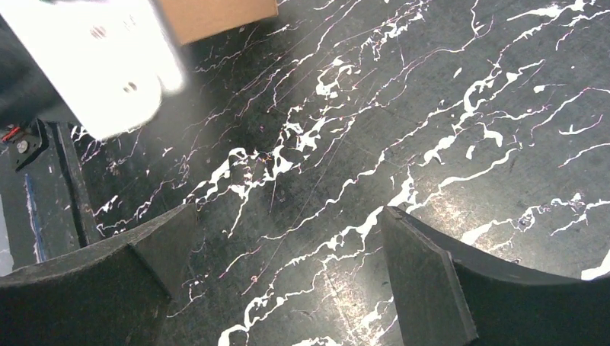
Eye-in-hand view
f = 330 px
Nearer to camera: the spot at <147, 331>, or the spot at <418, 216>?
the spot at <147, 331>
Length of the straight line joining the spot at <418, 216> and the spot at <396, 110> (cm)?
9.3 centimeters
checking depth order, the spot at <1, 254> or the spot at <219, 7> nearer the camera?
the spot at <219, 7>
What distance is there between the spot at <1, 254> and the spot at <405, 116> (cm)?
56.5 centimeters
